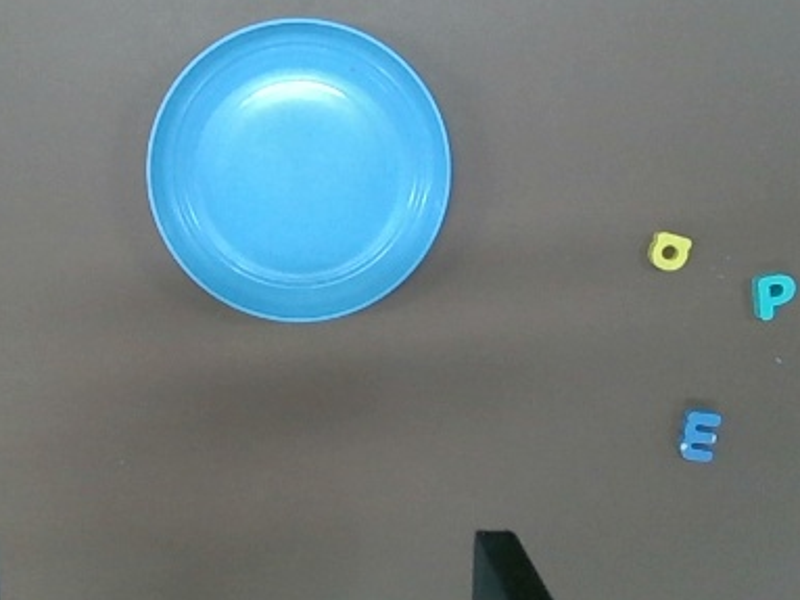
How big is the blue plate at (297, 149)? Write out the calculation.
Real span ≈ 19.7 cm
Opposite edges: (147, 170), (450, 170)
Span in the image = 450 - 147 = 303 px
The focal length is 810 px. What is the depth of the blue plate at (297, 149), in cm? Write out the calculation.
Depth = focal length · real span / span in the image = 810 · 19.7 / 303 = 52.7 cm
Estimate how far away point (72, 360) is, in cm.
57.8
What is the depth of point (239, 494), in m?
0.593
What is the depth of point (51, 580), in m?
0.608
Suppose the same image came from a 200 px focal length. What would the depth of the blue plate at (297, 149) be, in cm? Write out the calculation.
Depth = focal length · real span / span in the image = 200 · 19.7 / 303 = 13.0 cm
